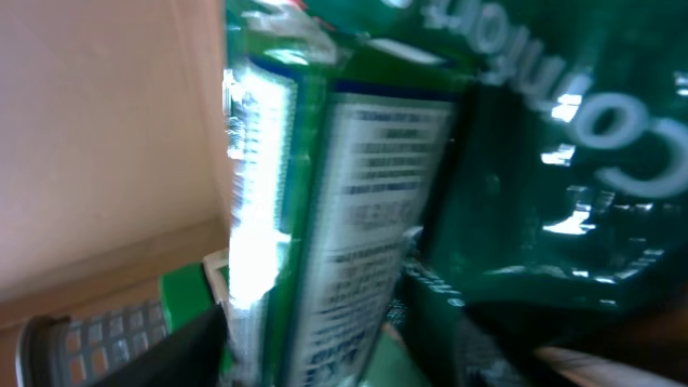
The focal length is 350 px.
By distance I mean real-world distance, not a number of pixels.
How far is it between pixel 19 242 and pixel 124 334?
0.504 meters

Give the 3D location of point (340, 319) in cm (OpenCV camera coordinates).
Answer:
(-0.1, 2.6, 7.1)

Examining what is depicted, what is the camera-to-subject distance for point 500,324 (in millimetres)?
80

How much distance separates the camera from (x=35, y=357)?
39.0 cm

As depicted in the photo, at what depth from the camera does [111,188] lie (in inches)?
28.44

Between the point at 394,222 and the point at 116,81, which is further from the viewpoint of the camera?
the point at 116,81

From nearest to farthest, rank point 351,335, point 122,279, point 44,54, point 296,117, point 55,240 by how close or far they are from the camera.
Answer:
point 296,117 → point 351,335 → point 44,54 → point 55,240 → point 122,279

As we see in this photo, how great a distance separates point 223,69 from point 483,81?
29.2 cm

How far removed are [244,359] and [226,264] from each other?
0.129m

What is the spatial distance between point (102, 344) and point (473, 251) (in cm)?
49.8

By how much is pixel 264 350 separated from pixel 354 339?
0.020 m

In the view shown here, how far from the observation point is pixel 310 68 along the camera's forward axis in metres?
0.047

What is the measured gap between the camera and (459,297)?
9.2cm

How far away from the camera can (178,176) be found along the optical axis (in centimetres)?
79.0

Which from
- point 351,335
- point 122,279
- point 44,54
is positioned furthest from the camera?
point 122,279

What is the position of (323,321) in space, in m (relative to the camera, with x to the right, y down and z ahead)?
(-0.004, 0.025, 0.069)

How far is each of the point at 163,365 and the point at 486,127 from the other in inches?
2.99

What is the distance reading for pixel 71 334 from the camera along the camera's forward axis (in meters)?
0.417

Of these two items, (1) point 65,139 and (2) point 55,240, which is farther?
(2) point 55,240

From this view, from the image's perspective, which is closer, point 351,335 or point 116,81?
point 351,335

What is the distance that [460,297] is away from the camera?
0.092 m

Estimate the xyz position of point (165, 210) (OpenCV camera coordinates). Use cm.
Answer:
(-44.7, 4.2, 87.2)

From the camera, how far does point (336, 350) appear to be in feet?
0.247
